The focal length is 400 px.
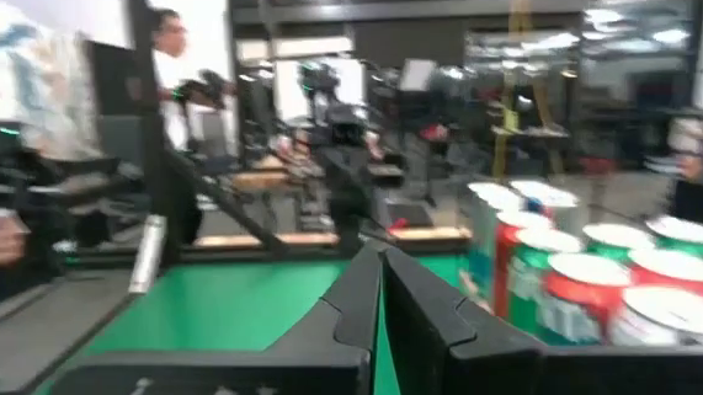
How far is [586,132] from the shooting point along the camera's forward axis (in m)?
4.039

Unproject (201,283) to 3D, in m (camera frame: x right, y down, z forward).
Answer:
(-0.301, 0.172, 0.795)

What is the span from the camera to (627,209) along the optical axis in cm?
311.6

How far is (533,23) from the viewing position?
3.939 m

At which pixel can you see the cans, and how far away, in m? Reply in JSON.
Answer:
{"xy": [585, 288], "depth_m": 0.299}

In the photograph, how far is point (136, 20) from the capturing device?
72.3 centimetres

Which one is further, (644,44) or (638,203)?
(644,44)

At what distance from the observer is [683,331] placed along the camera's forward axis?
24.4cm

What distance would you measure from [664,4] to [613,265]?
487.2 centimetres

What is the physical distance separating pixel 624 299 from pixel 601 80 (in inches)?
178.14

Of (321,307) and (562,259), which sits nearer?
(321,307)

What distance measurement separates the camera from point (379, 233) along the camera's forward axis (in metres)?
0.779

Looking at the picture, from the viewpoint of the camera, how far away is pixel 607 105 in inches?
157.34

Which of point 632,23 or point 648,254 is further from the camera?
point 632,23

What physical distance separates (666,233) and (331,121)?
0.449m

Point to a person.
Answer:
(174, 55)

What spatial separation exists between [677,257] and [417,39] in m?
3.880

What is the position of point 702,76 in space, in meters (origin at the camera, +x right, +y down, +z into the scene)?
(3.294, -1.133, 3.756)

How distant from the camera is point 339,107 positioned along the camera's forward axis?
0.647 meters
